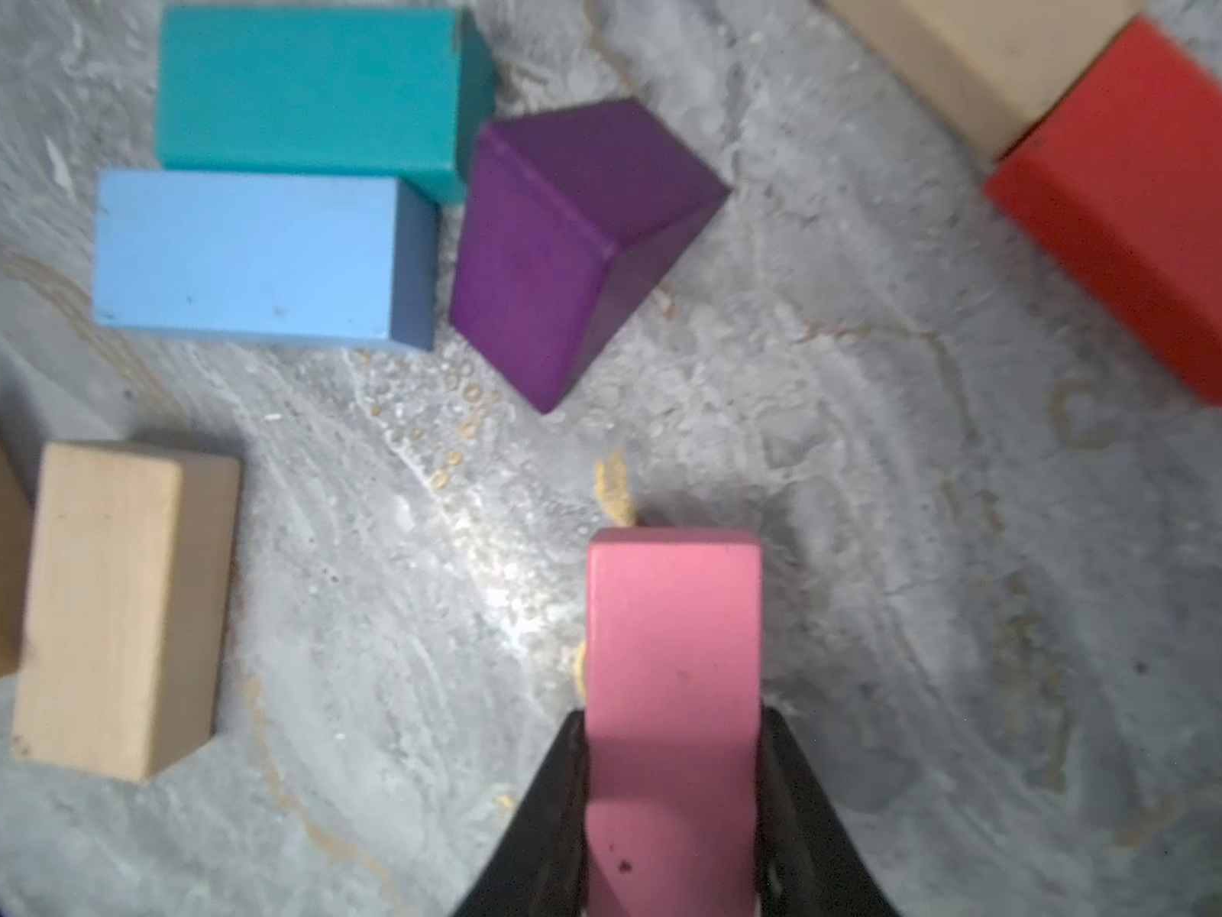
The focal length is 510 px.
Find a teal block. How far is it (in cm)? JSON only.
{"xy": [289, 90], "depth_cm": 9.5}
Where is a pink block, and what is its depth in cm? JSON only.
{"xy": [671, 581], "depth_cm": 8.3}
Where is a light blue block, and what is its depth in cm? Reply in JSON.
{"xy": [264, 259], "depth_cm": 9.5}
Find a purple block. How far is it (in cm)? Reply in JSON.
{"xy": [595, 199], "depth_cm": 8.2}
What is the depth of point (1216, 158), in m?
0.091
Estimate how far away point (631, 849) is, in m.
0.082
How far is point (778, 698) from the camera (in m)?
0.105
